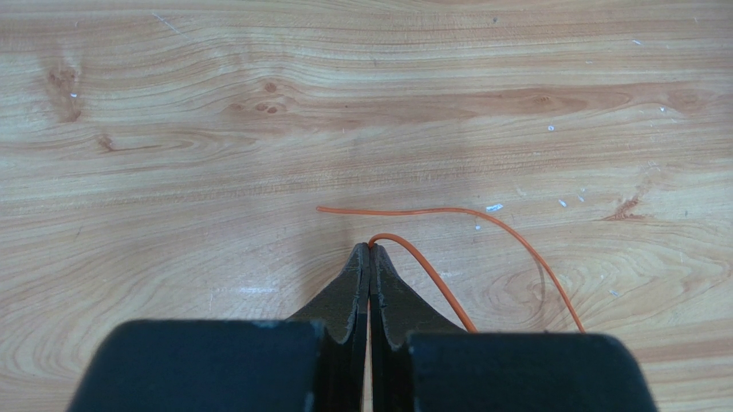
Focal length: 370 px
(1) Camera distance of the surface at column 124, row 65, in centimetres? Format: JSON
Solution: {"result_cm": 17.1}
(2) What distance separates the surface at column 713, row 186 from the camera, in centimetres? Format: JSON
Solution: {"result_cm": 20.6}
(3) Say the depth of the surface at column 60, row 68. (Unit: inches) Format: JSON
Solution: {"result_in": 6.6}
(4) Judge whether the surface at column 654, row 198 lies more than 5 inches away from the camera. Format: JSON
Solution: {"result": true}
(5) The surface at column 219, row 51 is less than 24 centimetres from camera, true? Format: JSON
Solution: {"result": true}
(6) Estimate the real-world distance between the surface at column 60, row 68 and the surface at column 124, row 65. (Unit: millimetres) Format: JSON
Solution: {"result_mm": 27}
